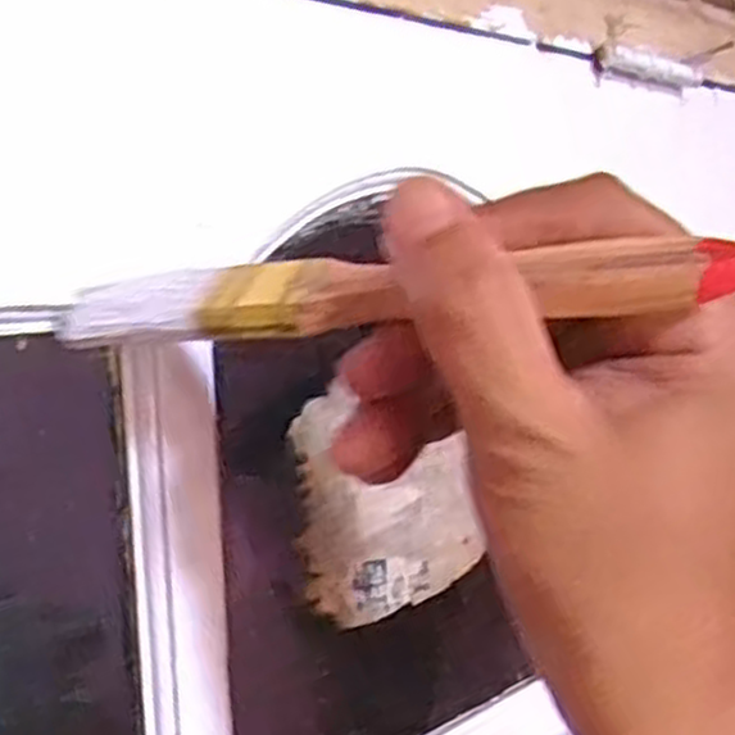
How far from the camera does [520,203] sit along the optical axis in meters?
0.21

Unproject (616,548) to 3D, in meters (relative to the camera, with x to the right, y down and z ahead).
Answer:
(0.050, 0.037, 0.201)

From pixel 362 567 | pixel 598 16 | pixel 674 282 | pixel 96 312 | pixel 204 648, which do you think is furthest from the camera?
pixel 598 16

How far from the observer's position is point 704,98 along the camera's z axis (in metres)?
0.51

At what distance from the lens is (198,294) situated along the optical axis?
0.24 metres

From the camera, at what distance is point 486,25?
1.255ft

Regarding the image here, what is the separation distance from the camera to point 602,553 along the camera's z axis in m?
0.20

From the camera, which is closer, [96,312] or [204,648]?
[96,312]

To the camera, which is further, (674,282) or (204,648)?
(204,648)

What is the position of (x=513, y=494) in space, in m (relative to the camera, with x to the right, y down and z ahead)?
(0.030, 0.027, 0.206)

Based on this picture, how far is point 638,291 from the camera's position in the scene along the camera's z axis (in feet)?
0.65

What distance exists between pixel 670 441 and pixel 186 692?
0.17 m

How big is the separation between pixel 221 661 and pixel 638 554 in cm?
15.2

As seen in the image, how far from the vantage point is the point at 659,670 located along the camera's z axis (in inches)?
8.00

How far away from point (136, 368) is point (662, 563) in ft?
0.50

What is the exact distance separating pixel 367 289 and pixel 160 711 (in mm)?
147

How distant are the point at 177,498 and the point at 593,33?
0.918 ft

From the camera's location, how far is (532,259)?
8.16 inches

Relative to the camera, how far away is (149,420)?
0.28 meters

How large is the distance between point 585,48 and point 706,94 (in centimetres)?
11.3

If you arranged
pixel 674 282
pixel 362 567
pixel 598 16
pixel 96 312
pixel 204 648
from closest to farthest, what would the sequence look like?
1. pixel 674 282
2. pixel 96 312
3. pixel 204 648
4. pixel 362 567
5. pixel 598 16

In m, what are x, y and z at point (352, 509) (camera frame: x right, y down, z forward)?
(-0.006, 0.051, 0.352)
